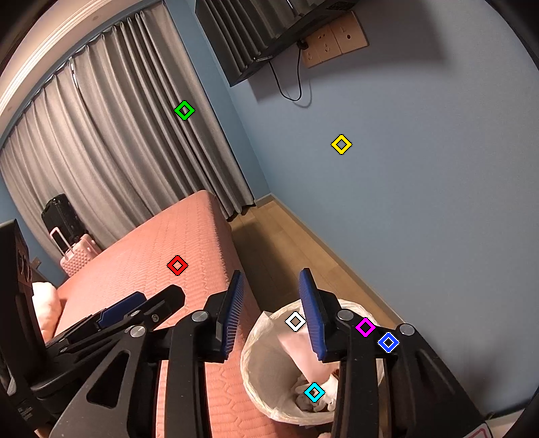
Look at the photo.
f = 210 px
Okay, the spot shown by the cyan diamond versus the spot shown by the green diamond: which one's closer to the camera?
The spot shown by the cyan diamond

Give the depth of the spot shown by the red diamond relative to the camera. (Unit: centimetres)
67.7cm

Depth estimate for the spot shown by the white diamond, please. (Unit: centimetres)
39.4cm

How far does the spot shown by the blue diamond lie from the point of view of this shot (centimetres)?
6.3cm

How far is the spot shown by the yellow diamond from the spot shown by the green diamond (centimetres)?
134.7cm

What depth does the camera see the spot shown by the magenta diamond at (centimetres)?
6.8cm

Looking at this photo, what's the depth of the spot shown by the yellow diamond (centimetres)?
55.7cm

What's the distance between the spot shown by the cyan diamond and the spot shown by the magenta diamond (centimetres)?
44.0cm

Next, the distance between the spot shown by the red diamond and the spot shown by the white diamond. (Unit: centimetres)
47.3cm

